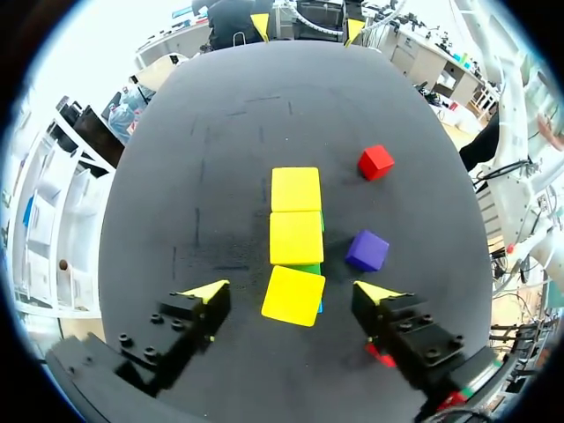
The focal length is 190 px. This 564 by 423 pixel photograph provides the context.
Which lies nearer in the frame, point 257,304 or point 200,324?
point 200,324

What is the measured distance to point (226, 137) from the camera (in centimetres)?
24.4

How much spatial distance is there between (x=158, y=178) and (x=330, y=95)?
1.046 ft

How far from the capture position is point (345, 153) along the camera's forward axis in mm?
233

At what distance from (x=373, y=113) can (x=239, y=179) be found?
25.1cm

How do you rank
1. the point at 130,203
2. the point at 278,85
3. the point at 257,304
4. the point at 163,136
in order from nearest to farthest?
the point at 257,304
the point at 130,203
the point at 163,136
the point at 278,85

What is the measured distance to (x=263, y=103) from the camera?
0.269 metres

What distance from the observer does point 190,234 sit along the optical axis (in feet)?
0.647

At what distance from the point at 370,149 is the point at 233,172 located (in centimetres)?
17.2

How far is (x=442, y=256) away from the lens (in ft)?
0.607

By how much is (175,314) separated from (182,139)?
0.279 m

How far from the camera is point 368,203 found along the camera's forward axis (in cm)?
21.0

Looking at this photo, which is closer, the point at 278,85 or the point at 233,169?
the point at 233,169

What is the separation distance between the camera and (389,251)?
19.0 cm

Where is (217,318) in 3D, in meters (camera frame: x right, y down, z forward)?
(-0.040, 0.056, 0.084)

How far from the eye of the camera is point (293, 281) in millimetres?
97

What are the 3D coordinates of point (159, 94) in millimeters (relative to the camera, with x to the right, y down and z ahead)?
(-337, -311, 312)

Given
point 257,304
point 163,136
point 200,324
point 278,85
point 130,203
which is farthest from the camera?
point 278,85

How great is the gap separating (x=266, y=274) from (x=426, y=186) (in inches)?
9.88

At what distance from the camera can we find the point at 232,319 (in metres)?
0.167

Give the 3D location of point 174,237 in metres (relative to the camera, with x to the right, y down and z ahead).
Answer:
(-0.142, 0.027, 0.196)

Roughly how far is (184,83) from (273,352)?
1.833 feet

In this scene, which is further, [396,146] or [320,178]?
[396,146]
